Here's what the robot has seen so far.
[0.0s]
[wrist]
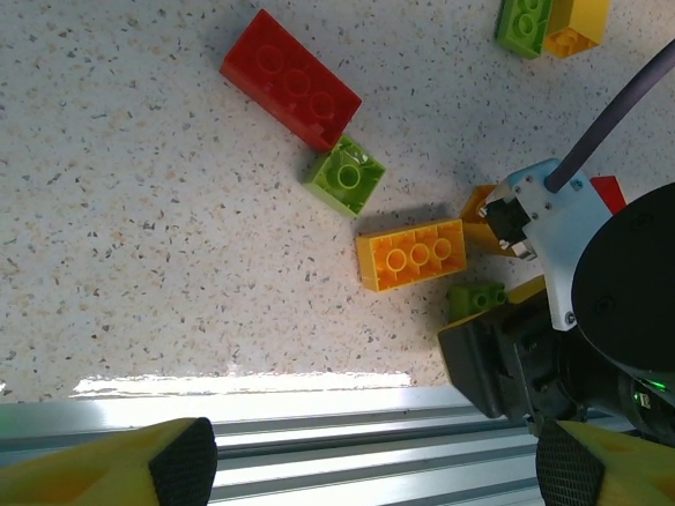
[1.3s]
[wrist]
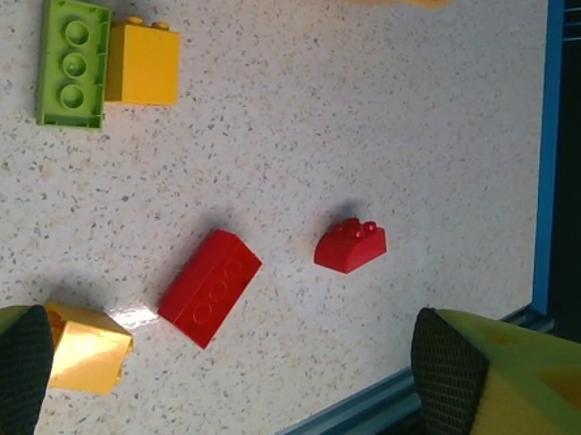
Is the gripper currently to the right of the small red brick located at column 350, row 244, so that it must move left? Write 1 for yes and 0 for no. 0
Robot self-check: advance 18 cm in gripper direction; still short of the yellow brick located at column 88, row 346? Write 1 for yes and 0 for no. 0
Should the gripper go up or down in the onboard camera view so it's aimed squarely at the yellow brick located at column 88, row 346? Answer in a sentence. Per the wrist feed, pointing the jaws at the yellow brick located at column 88, row 346 needs a move down.
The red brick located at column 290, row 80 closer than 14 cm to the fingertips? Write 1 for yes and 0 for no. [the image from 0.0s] 0
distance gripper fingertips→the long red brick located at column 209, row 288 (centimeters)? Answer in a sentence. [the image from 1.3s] From the fingertips, the distance to the long red brick located at column 209, row 288 comes to 21.4 cm.
